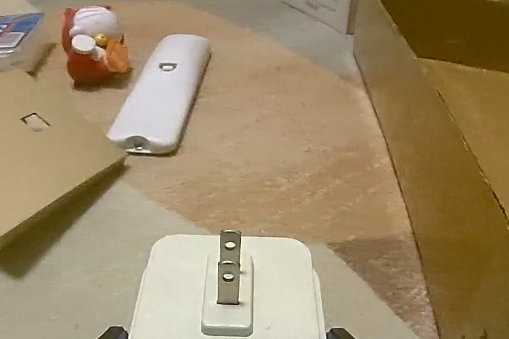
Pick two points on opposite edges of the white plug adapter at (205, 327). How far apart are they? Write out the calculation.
Real span ≈ 5.0 cm
Opposite edges: (131, 325), (324, 332)
Span in pixels = √((324 - 131)² + (332 - 325)²) = 193 px
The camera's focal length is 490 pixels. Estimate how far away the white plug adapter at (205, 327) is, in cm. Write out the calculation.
Depth = focal length × real span / span in pixels = 490 × 5.0 / 193 = 12.7 cm
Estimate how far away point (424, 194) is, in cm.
19.8
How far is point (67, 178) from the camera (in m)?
0.212
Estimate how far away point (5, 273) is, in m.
0.188
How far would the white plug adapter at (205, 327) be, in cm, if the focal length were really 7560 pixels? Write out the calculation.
Depth = focal length × real span / span in pixels = 7560 × 5.0 / 193 = 195.9 cm
